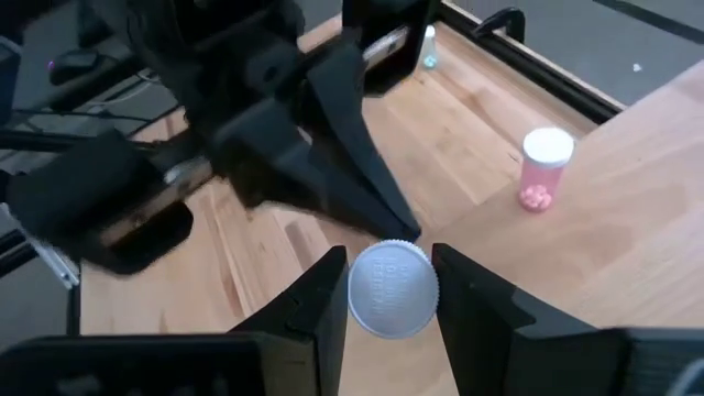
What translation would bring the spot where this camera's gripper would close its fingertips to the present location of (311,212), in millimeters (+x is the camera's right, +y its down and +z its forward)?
(-31, -12, 47)

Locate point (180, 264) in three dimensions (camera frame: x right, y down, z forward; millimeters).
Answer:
(-252, 94, 501)

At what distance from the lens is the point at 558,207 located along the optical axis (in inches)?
9.69

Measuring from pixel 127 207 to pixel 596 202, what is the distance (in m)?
0.27

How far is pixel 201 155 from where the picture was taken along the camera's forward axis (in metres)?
0.14

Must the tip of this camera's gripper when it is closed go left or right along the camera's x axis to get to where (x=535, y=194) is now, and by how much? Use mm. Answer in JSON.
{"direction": "right", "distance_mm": 107}

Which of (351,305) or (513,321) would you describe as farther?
(351,305)

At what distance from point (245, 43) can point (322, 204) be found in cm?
7.0

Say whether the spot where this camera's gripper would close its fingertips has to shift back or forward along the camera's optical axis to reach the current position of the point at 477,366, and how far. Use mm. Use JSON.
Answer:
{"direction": "back", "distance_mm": 38}

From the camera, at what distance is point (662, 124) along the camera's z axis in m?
0.26

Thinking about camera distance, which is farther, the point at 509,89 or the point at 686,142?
the point at 509,89

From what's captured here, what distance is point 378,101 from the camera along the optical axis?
1.853 ft

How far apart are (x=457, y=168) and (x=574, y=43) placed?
5.476ft

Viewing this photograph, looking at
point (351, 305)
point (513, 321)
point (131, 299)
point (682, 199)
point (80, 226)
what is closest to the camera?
point (513, 321)

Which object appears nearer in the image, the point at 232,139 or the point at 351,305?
the point at 351,305

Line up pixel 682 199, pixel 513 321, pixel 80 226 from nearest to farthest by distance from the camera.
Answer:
pixel 513 321 → pixel 80 226 → pixel 682 199

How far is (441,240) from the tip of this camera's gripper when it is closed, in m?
0.16

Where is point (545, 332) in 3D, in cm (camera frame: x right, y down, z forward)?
(3.0, 2.2, 5.7)

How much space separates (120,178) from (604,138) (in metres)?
0.30

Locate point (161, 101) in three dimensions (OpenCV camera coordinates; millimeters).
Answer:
(-415, -201, 741)

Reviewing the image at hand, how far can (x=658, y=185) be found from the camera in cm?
23.5

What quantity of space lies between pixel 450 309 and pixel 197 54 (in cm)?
12.8

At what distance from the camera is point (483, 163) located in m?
0.45

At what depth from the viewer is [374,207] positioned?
5.85 inches

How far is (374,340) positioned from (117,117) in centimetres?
78.4

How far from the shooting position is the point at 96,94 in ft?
2.58

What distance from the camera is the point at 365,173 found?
0.479 feet
